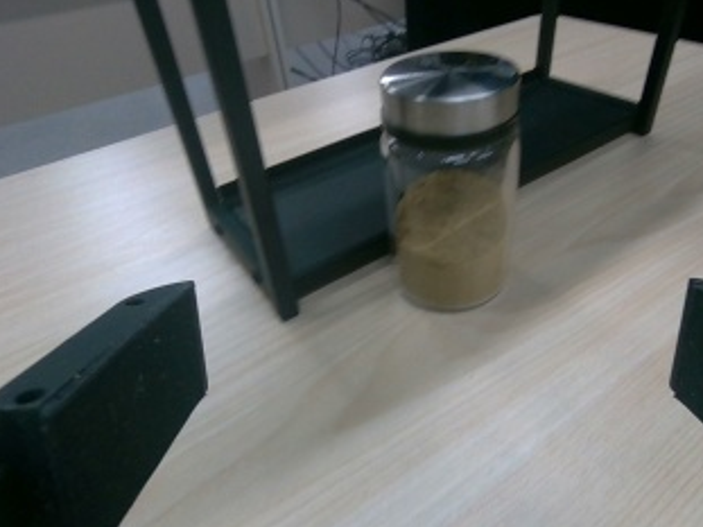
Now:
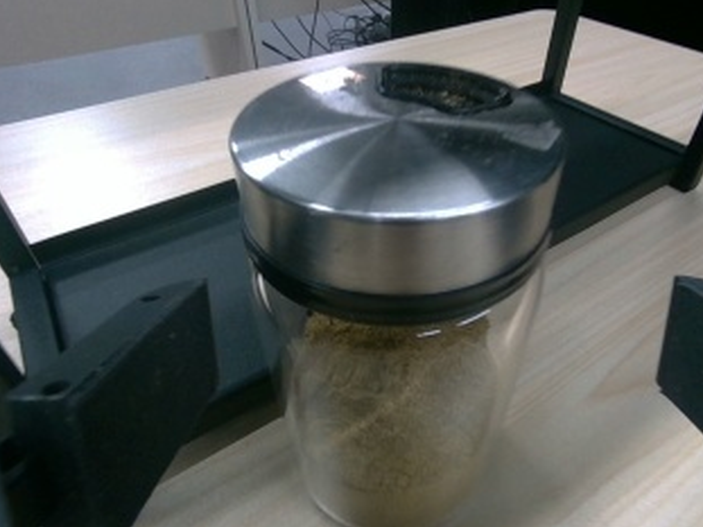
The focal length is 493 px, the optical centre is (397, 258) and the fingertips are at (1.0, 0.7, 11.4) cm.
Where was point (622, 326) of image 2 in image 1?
[591, 213]
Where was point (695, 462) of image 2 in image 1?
[633, 273]
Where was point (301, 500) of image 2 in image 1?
[401, 302]
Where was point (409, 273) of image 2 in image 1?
[451, 127]
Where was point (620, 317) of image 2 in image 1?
[590, 209]
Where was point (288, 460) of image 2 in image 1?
[391, 286]
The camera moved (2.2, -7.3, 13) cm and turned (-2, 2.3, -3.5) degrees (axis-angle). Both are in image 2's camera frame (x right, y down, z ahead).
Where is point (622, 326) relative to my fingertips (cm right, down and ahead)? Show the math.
Match in image 1: (591, 213)
Lens distortion: small
With the camera's turn undone = (591, 213) rotated by (2, -2.3, 3.5) degrees = (572, 208)
Parallax in y = 208 - 326 = -118 px
Pixels from centre = 208 - 258 = -50 px
Depth = (focal length × move down - pixels from centre × move ahead) / parallax = (493 × (-7.3) - (-50) × 13) / (-118) = (-3598.9 - (-650)) / (-118) = -2948.9 / (-118) = 25.0 cm
Right of the camera = (x - centre x) × depth / focal length = (622 - 397) × 25.0 / 493 = 11.4 cm
Down from the camera = (y - centre y) × depth / focal length = (326 - 258) × 25.0 / 493 = 3.4 cm
From the fingertips = (right, down, depth) - fingertips = (11.4, 3.4, 25.0) - (1.0, 0.7, 11.4) = (10.4, 2.7, 13.6) cm
Is that point where the fingertips would close? no
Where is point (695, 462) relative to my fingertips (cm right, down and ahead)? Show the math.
Match in image 1: (633, 273)
Lens distortion: small
With the camera's turn undone = (633, 273) rotated by (2, -2.3, 3.5) degrees = (608, 269)
Parallax in y = 269 - 462 = -193 px
Pixels from centre = 269 - 258 = 11 px
Depth = (focal length × move down - pixels from centre × move ahead) / parallax = (493 × (-7.3) - 11 × 13) / (-193) = (-3598.9 - 143) / (-193) = -3741.9 / (-193) = 19.4 cm
Right of the camera ≈ 11.9 cm
Down from the camera ≈ 8.1 cm
From the fingertips = (right, down, depth) - fingertips = (11.9, 8.1, 19.4) - (1.0, 0.7, 11.4) = (10.9, 7.4, 8.0) cm
Is that point where the fingertips would close? no
